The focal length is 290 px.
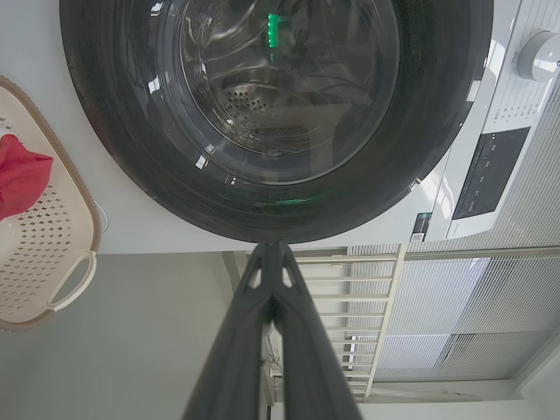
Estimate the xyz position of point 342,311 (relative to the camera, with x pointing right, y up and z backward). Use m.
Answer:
(0.447, -0.725, -2.001)

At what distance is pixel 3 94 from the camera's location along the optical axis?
377mm

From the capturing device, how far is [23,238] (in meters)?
0.45

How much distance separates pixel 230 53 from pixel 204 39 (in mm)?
38

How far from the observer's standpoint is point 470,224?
1.676 ft

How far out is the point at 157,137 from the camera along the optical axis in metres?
0.43

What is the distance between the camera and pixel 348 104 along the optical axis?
0.42 m

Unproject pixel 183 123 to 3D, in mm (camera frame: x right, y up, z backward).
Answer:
(-149, 134, -444)

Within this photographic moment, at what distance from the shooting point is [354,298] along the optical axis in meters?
1.89

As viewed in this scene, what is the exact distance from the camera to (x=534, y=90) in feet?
1.33

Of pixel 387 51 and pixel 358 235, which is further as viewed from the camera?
pixel 358 235

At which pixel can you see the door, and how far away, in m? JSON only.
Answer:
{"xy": [131, 146], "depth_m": 0.390}

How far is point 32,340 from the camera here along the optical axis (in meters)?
0.50

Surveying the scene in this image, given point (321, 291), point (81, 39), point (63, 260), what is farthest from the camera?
point (321, 291)

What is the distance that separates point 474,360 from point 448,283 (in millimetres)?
983

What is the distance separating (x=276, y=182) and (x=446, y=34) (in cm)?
29.2

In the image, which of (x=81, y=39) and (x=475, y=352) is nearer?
(x=81, y=39)

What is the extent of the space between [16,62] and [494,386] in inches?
138.24
